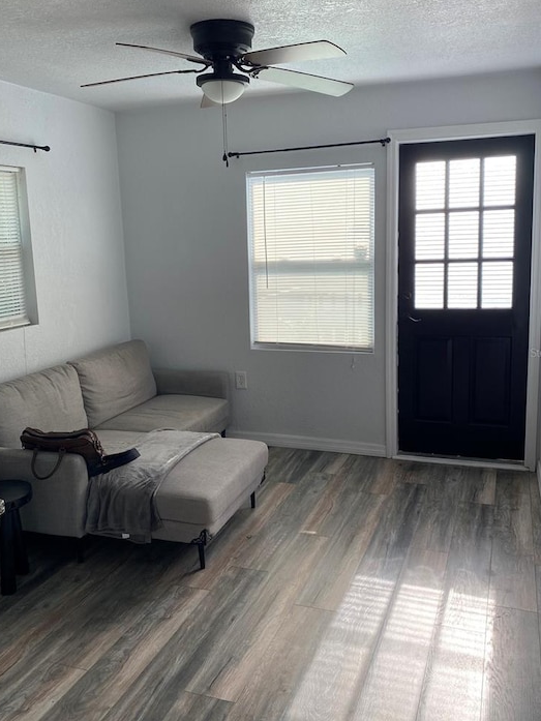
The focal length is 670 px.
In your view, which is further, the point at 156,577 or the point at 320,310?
the point at 320,310

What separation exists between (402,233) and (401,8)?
1.80 meters

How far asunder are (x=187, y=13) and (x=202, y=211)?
7.07ft

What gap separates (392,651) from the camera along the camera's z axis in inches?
102

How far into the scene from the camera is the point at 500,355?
4353 millimetres

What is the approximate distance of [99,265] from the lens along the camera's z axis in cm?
482

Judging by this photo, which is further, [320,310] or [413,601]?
[320,310]

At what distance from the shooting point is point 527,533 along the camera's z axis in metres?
3.54

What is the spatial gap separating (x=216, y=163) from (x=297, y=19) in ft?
6.40

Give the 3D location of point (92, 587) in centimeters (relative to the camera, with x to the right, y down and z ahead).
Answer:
(-82, 104, 307)

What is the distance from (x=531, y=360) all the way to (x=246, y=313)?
1964 mm

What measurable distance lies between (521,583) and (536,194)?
7.54ft

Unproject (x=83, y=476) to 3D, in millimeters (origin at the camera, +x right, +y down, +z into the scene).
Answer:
(-902, 558, 3193)

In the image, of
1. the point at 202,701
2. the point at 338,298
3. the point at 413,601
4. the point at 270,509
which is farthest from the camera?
the point at 338,298

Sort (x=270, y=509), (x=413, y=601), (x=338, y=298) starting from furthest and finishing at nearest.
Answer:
(x=338, y=298), (x=270, y=509), (x=413, y=601)

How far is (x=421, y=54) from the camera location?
3520 millimetres

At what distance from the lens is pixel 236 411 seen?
16.7 ft

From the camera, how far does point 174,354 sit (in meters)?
5.16

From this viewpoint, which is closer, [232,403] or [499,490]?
[499,490]

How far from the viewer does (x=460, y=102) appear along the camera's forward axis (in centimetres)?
416

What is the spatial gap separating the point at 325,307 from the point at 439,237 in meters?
0.91

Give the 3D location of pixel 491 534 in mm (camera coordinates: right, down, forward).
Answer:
(1157, 908, 3535)

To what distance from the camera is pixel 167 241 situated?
16.4 ft
